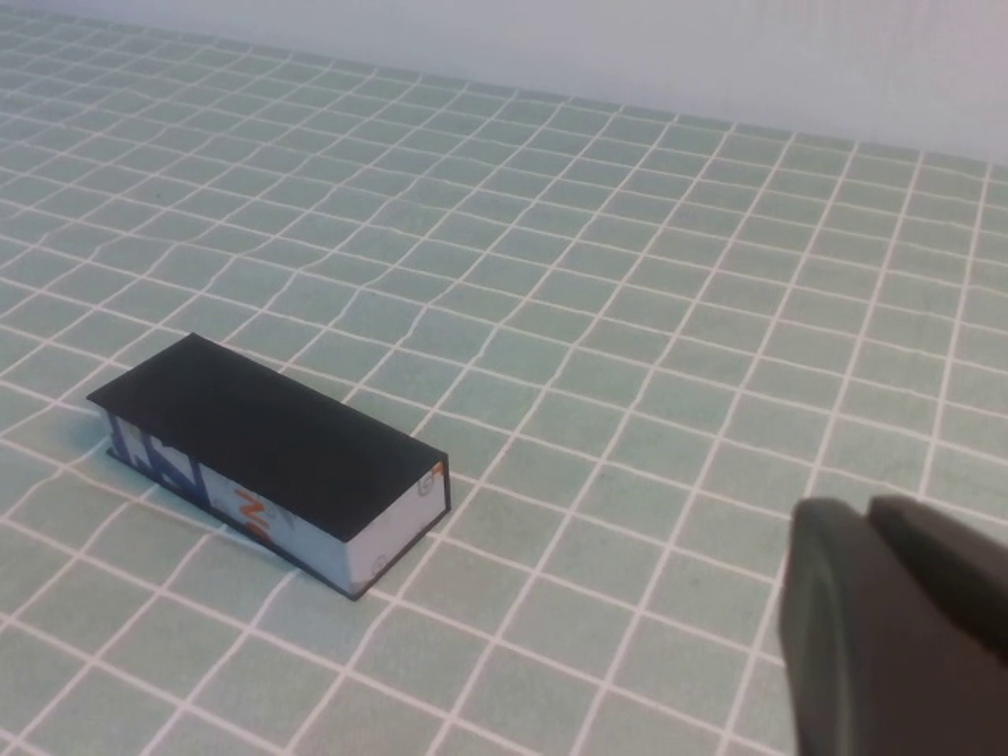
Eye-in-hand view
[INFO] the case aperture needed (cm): 7.6
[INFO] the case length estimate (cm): 17.3
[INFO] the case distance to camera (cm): 44.1
